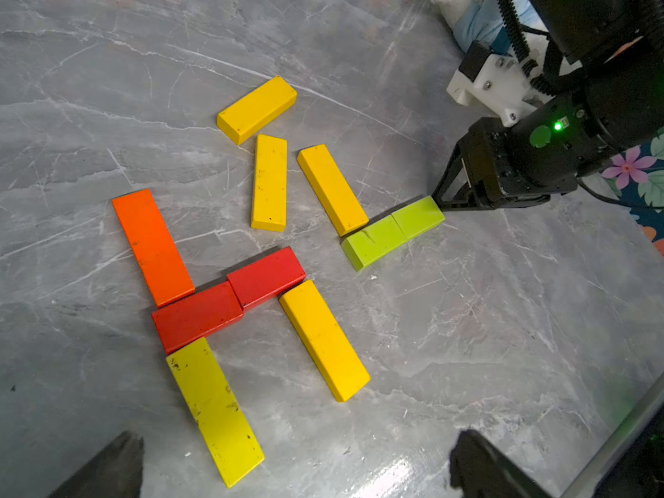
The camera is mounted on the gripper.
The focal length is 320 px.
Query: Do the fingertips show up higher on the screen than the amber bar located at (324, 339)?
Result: no
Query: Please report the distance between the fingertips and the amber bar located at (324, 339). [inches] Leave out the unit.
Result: 6.4
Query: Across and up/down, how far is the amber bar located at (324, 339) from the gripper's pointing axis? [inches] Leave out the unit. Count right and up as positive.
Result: 0.6, -3.1
